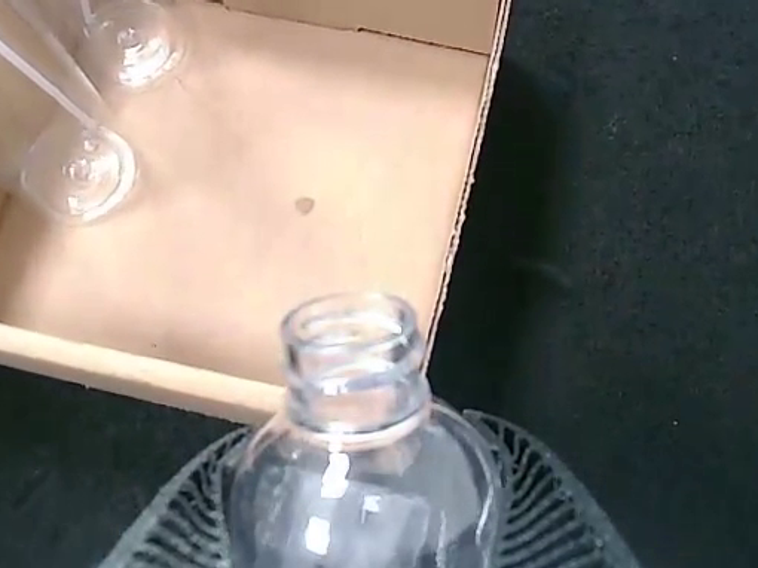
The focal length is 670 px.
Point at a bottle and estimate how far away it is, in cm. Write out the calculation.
Location: (364, 506)
Edges: (231, 504), (497, 504)
Apparent span = 497 - 231 = 266 px
True span ≈ 4.2 cm
Distance = focal length · true span / apparent span = 670 · 4.2 / 266 = 10.6 cm
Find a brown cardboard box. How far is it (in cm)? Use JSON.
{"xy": [308, 147], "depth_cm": 23.0}
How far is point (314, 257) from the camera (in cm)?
21.9
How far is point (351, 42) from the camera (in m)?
0.243
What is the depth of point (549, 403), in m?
0.207
